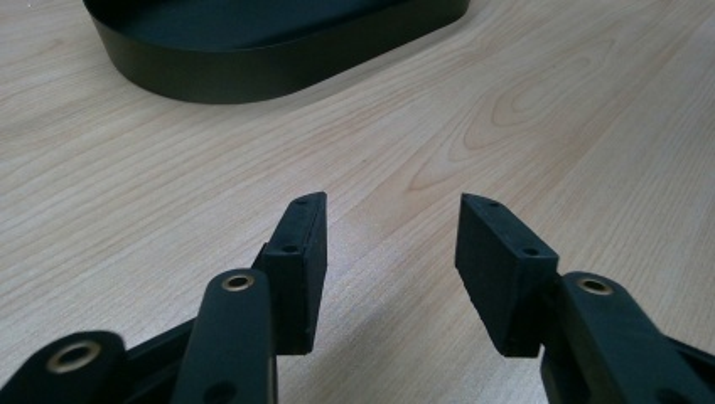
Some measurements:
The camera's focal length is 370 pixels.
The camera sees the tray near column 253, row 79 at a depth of 0.193 metres.
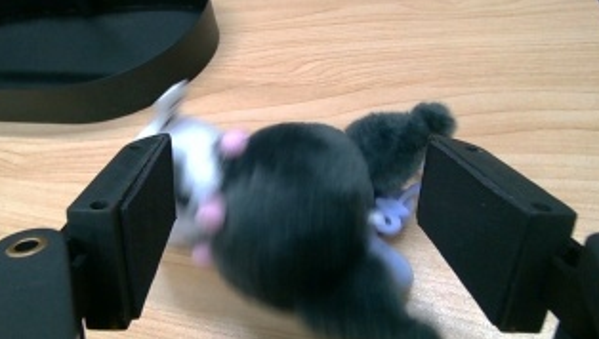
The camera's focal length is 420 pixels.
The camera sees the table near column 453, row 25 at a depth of 0.271 metres.
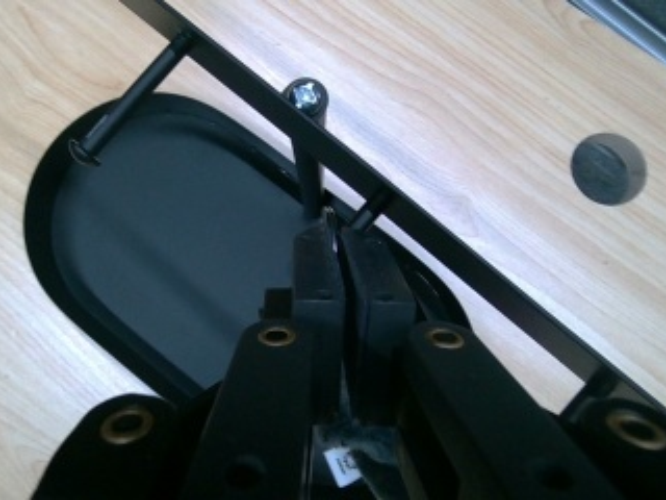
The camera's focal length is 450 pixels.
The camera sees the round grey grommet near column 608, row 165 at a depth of 0.318 metres.
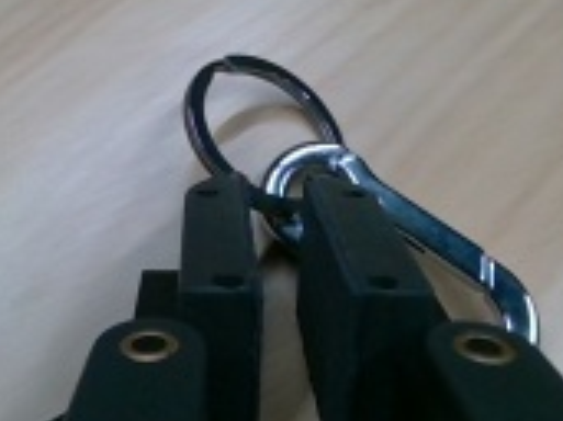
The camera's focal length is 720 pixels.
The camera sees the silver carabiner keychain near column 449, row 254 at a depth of 0.104 metres.
